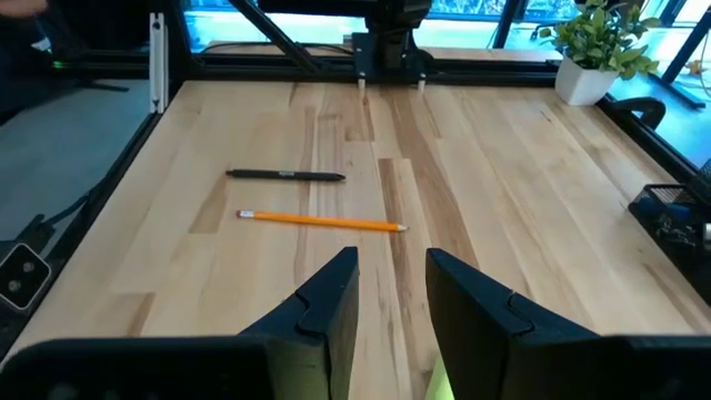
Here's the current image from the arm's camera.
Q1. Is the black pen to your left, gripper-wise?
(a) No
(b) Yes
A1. b

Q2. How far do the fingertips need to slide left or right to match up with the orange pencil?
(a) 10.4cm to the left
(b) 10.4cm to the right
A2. a

